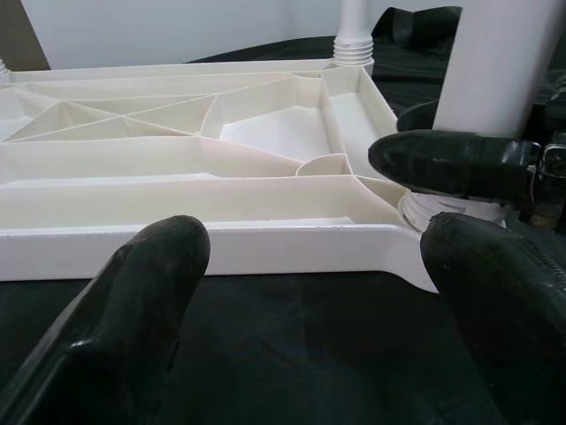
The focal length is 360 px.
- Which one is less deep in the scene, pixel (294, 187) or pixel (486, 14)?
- It looks like pixel (486, 14) is nearer.
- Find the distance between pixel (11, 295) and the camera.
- Around 170 millimeters.
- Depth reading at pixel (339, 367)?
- It's roughly 139 millimeters from the lens.
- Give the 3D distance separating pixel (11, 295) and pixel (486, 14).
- Roughly 232 millimeters in a straight line.
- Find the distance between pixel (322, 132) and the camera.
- The depth is 298 millimeters.
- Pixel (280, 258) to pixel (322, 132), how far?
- Just about 161 millimeters.
